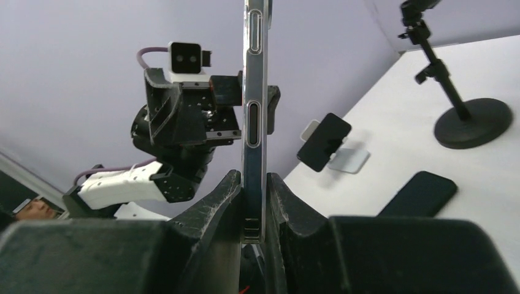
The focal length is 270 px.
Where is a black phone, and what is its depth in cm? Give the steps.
Location: (324, 143)
Opposite edges: (307, 165), (341, 119)
Apparent size = √((341 − 307)² + (165 − 119)²) = 57 px
Actual size ≈ 14.2 cm
Distance = focal length × actual size / apparent size = 270 × 14.2 / 57 = 67.3 cm
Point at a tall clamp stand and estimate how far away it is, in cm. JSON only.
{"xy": [475, 122], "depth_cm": 44.3}
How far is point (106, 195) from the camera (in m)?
0.469
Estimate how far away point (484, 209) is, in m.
0.357
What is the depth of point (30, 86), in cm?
66.2
